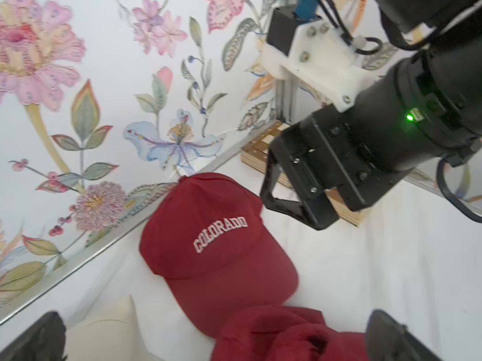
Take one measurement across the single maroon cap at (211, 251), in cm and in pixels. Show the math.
Physical size ≈ 16.0 cm
Edges: (162, 277), (264, 224)
Size in the image = sqrt((264 - 162)^2 + (277 - 224)^2) = 115 px
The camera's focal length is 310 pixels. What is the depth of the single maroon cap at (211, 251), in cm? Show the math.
Depth = focal length * physical size / size in the image = 310 * 16.0 / 115 = 43.1 cm
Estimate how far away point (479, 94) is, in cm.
13.8
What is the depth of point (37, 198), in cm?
43.9
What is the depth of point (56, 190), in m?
0.45
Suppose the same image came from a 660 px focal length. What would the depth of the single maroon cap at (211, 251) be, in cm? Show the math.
Depth = focal length * physical size / size in the image = 660 * 16.0 / 115 = 91.8 cm
